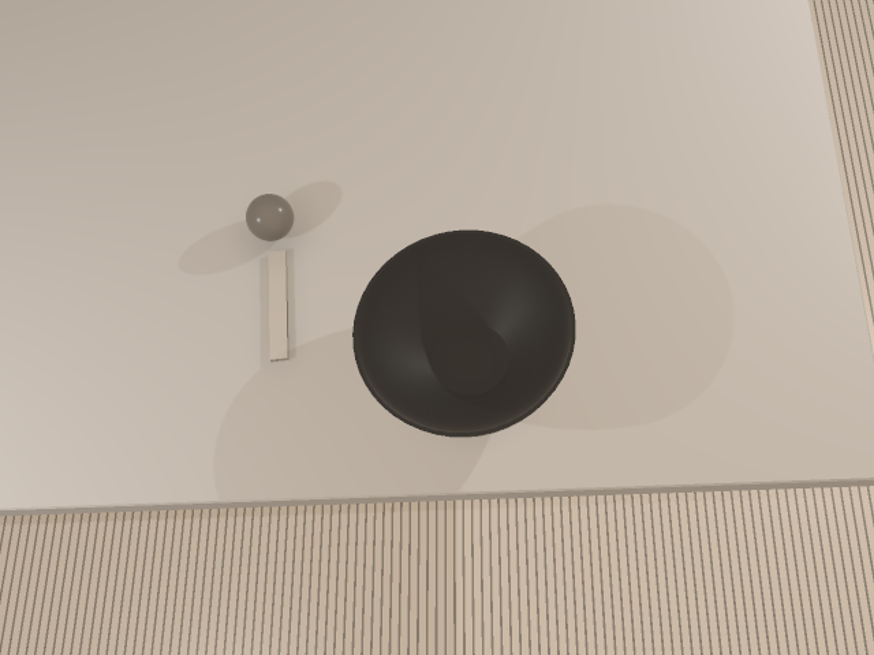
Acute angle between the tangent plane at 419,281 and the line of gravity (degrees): 39
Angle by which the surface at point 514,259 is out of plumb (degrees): 28
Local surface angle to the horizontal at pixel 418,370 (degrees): 40
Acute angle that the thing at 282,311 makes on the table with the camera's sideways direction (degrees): 85
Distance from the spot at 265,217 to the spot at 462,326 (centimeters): 26.2
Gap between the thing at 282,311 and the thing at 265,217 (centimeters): 1.2
